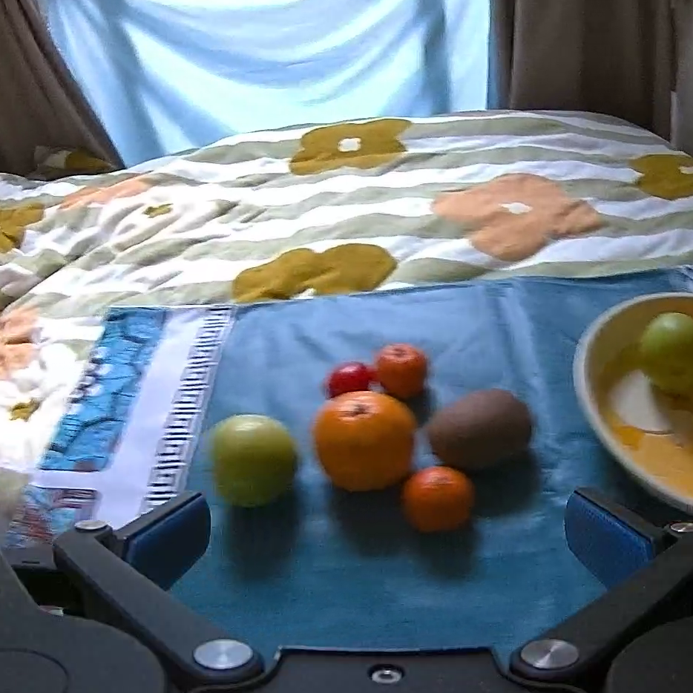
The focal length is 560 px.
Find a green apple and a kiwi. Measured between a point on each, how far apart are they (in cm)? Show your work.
Green apple: at (675, 351), depth ~ 32.4 cm
Kiwi: at (480, 429), depth ~ 31.6 cm
Gap in the image plane ~ 14.0 cm
Depth gap = 32.4 - 31.6 = 0.8 cm
Distance = sqrt(gap in the image plane**2 + depth gap**2) = sqrt(14.0**2 + 0.8**2) = 14.0 cm
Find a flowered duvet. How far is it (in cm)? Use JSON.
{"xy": [397, 205], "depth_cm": 97.1}
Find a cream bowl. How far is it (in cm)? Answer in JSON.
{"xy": [597, 368], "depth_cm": 35.5}
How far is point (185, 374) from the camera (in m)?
0.42
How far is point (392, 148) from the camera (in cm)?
115.9
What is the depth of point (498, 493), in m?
0.32
